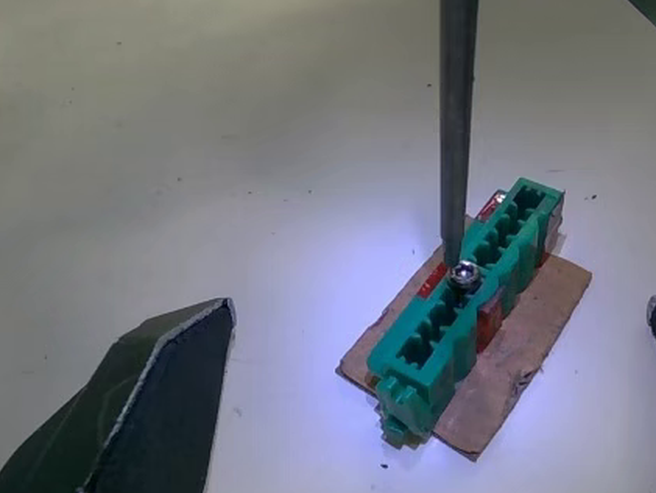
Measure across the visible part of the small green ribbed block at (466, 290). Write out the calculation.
Physical size ≈ 4.9 cm
Edge pixels: (382, 420), (537, 184)
Size in pixels = sqrt((537 - 382)^2 + (420 - 184)^2) = 282 px
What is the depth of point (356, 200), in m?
0.129
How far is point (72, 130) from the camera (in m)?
0.152
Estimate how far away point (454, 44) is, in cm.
6.7
